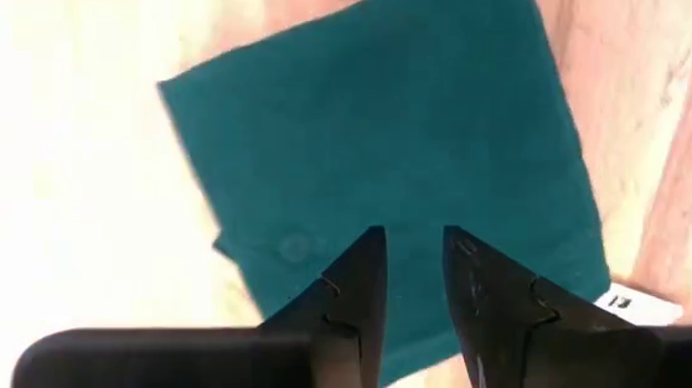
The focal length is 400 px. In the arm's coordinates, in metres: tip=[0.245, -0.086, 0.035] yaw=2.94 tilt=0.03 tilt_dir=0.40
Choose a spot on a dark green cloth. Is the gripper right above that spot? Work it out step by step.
Dark green cloth: at (382, 165)
Where the gripper would land: (405, 195)
Offset right in the image: about -0.008 m
Offset up in the image: about 0.011 m
Image right, in the arm's axes = (cos(yaw), sin(yaw)) = (cos(2.94), sin(2.94)) = (-0.980, 0.200)
Image up, in the arm's axes = (-sin(yaw), cos(yaw)) = (-0.200, -0.980)
Move = offset right * image right + offset up * image up = -0.008 * (-0.980, 0.200) + 0.011 * (-0.200, -0.980) = (0.006, -0.012) m
Target = tip + move = (0.245, -0.086) + (0.006, -0.012) = (0.251, -0.098) m
Length of the move = sqrt(0.006^2 + (-0.012)^2) = 0.013 m
Lined up (within 0.02 m)? 0.013 < 0.02, so yes
